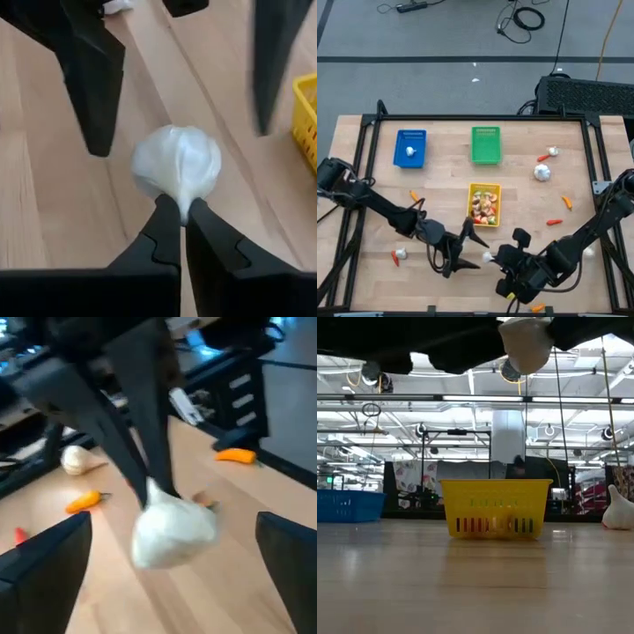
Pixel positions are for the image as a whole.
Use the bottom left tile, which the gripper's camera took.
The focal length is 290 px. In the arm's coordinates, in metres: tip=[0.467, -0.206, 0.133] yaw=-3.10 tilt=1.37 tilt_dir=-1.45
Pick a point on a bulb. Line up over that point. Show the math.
Bulb: pixel (171, 528)
Spot straight below the gripper: (178, 527)
Error right in the picture ≈ -0.002 m
Error up in the picture ≈ -0.001 m
Picture right, in the arm's axes = (cos(yaw), sin(yaw)) = (cos(-3.10), sin(-3.10)) = (-0.999, -0.042)
Picture up, in the arm's axes = (-sin(yaw), cos(yaw)) = (0.042, -0.999)
Move = error right × picture right + error up × picture up = -0.002 × (-0.999, -0.042) + (-0.001) × (0.042, -0.999) = (0.002, 0.001) m
Target = tip + move = (0.467, -0.206) + (0.002, 0.001) = (0.469, -0.205) m
Distance to move = √(0.002² + 0.001²) = 0.002 m
Already lined up (within 0.02 m)? 0.002 < 0.02, so yes
